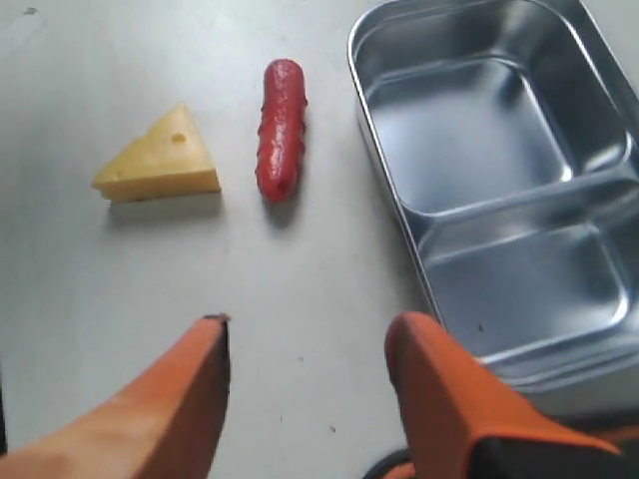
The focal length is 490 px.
Hey, how wide's the sausage?

3.0 centimetres

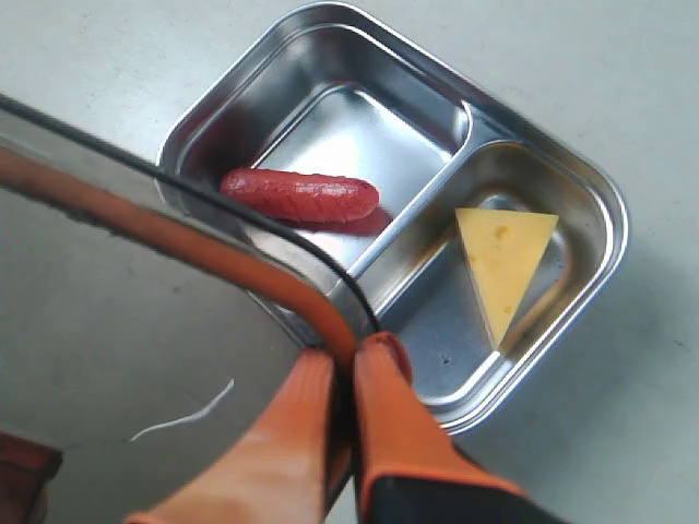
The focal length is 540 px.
Hey, how wide's the red sausage?

2.8 centimetres

